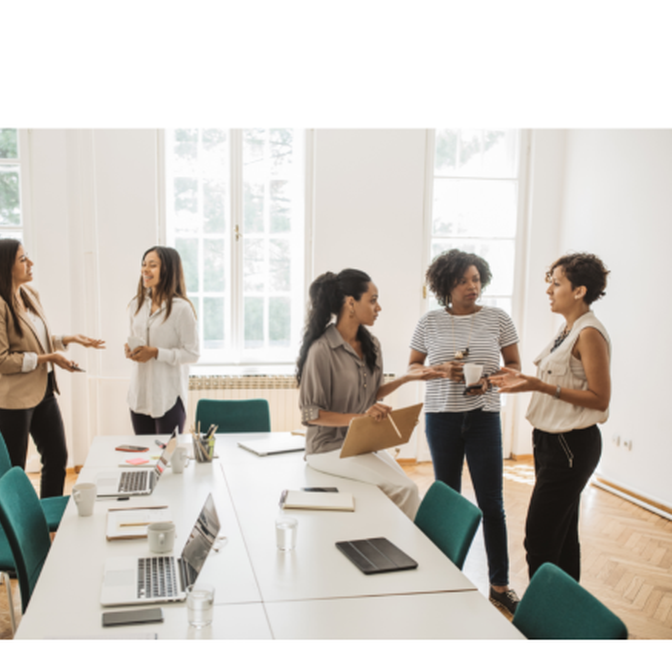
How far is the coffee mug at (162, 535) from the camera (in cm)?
203.7
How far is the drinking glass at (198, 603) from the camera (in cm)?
160.6
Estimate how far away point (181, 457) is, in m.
2.96
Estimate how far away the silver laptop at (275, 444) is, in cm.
345.7
